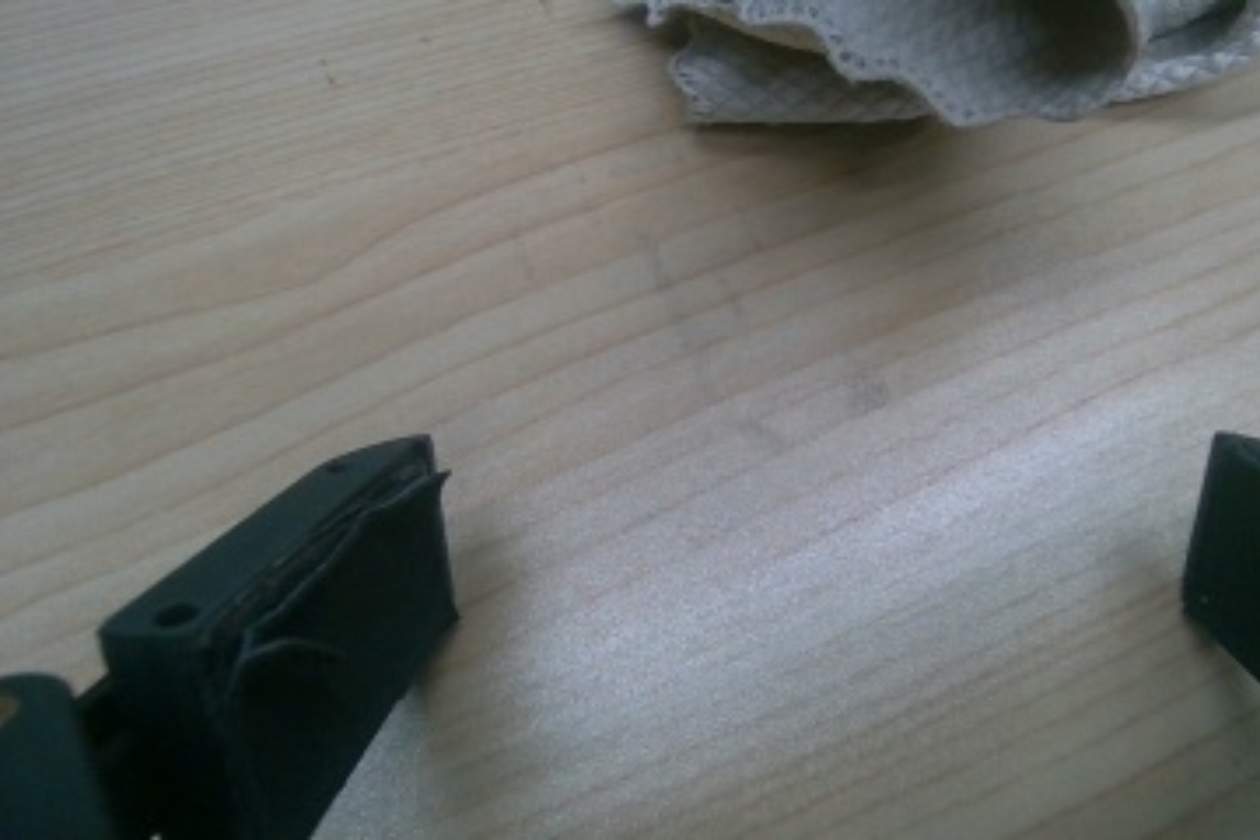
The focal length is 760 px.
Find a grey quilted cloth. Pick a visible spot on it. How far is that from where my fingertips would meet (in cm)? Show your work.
Where the fingertips would meet: at (800, 470), depth ≈ 11.4 cm
Grey quilted cloth: at (974, 61), depth ≈ 9.4 cm
Forward = object depth - fingertip depth = 9.4 - 11.4 = -2.0 cm
Right of the fingertips ≈ 2.0 cm
Down from the fingertips ≈ -5.2 cm
Straight-line distance = √(forward² + right² + down²) = √((-2.0)² + 2.0² + (-5.2)²) = 5.9 cm
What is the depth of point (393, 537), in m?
0.075
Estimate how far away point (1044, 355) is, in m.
0.115
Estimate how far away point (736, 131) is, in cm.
13.5
